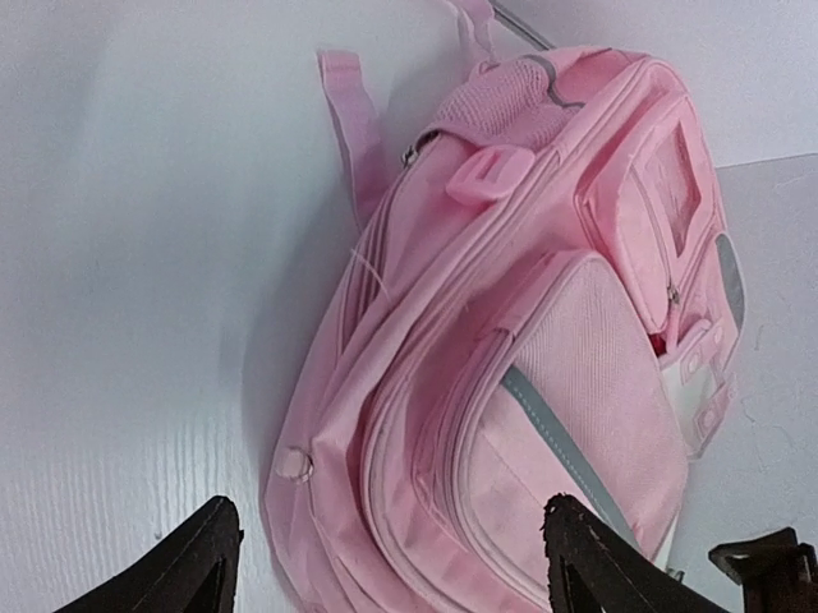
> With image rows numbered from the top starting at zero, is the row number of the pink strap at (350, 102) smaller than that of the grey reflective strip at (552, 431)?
yes
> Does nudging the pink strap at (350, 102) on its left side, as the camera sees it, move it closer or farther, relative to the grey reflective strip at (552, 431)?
closer
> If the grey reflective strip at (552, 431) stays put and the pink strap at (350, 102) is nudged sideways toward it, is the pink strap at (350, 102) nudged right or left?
right
